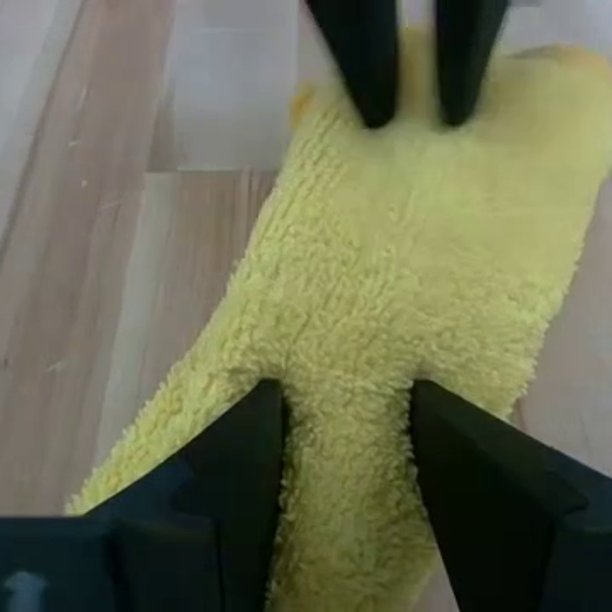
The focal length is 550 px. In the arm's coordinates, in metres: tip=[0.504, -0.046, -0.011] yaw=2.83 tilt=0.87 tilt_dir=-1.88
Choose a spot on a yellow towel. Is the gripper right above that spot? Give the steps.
Yellow towel: at (422, 289)
Where the gripper would land: (341, 408)
Gap right in the image ~ 0.016 m
Gap up in the image ~ 0.021 m
Image right, in the arm's axes = (cos(yaw), sin(yaw)) = (cos(2.83), sin(2.83)) = (-0.952, 0.307)
Image up, in the arm's axes = (-sin(yaw), cos(yaw)) = (-0.307, -0.952)
Move = gap right * image right + gap up * image up = 0.016 * (-0.952, 0.307) + 0.021 * (-0.307, -0.952) = (-0.022, -0.015) m
Target = tip + move = (0.504, -0.046) + (-0.022, -0.015) = (0.482, -0.061) m
Distance to move = sqrt((-0.022)**2 + (-0.015)**2) = 0.027 m
Lined up (within 0.02 m)? 0.027 >= 0.02, so no
